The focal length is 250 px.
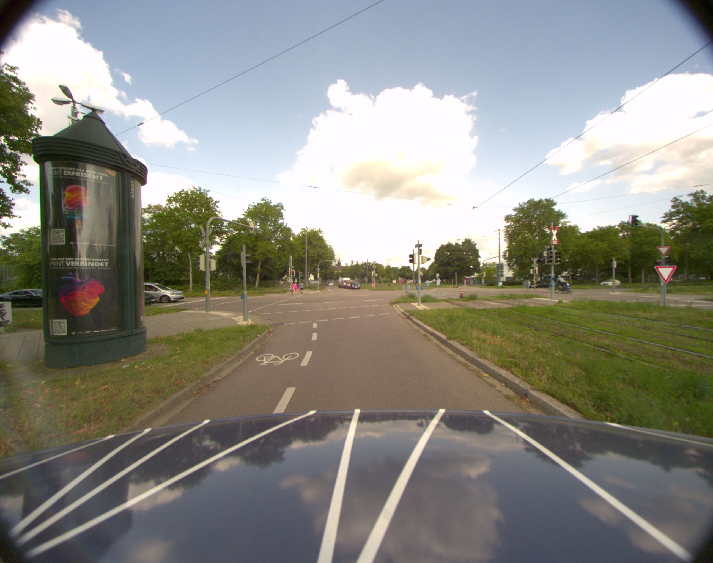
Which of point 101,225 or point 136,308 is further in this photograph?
point 136,308

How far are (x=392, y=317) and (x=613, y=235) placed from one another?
78.9m

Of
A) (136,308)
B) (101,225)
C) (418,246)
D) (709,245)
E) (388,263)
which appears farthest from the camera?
(388,263)

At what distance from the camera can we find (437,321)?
359 inches

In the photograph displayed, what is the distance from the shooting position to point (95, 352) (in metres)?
4.92

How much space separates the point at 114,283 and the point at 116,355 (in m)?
1.49

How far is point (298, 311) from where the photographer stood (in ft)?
46.7

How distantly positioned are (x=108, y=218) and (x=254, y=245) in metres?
35.3

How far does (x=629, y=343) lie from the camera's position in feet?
20.8

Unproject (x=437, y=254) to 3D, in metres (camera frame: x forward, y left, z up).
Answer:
(70.93, -22.56, 8.33)

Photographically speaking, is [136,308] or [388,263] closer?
[136,308]

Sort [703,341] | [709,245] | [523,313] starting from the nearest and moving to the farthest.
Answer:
[703,341] → [523,313] → [709,245]

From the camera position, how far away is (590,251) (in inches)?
2120

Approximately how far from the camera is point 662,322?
8797 millimetres

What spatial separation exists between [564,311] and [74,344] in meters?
16.7

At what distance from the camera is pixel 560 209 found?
4822 centimetres

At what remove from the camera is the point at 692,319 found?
8863 millimetres

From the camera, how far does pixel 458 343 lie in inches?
227

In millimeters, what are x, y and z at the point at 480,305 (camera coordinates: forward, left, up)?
(15752, -7695, -1298)

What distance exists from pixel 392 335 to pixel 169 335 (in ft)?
25.3

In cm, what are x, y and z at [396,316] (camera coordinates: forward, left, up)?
(1132, -175, -146)

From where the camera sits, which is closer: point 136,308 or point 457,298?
point 136,308

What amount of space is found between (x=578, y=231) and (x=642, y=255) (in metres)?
27.3
